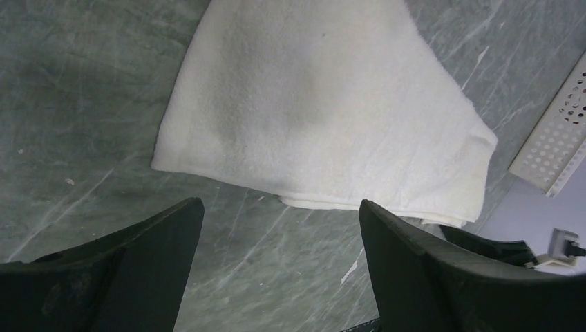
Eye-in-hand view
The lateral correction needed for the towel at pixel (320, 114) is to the right.
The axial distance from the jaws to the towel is 83mm.
